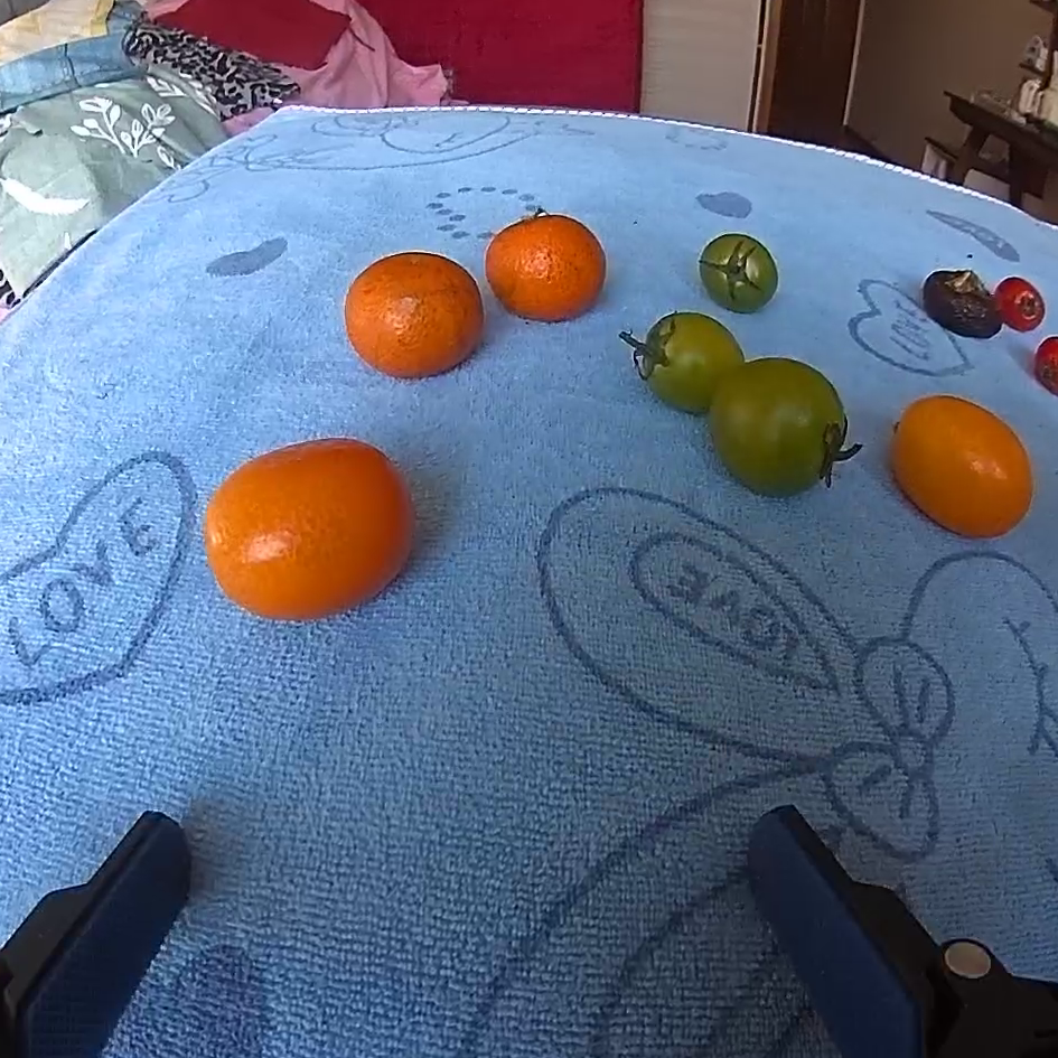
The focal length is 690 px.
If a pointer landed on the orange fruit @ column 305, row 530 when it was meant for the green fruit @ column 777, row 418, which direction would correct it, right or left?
right
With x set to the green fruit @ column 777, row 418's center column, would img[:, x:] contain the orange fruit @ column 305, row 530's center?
no
